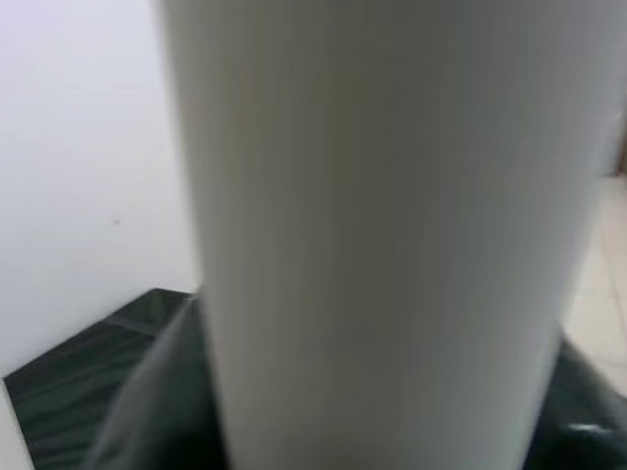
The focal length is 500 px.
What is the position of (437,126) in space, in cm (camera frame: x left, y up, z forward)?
(-1.2, 1.1, 4.8)

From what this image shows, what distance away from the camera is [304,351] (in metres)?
0.061

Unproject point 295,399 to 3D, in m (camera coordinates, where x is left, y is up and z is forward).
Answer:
(0.002, -0.021, 0.064)

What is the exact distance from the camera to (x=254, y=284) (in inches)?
2.38

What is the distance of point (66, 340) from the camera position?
0.612 meters

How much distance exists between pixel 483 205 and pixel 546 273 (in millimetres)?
15

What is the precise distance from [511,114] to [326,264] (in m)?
0.024

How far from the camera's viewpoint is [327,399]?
6.3cm

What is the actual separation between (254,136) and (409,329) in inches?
1.10

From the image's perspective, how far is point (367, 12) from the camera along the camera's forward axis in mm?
45

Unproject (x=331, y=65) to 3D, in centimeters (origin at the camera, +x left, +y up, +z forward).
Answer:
(-0.2, 1.6, 4.8)

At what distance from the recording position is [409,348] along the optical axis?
5.8cm

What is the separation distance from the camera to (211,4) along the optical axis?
0.051 m

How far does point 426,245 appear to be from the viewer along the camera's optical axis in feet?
0.174

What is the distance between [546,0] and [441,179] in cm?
1.9

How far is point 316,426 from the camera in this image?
0.211ft

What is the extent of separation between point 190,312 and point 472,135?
0.161 feet
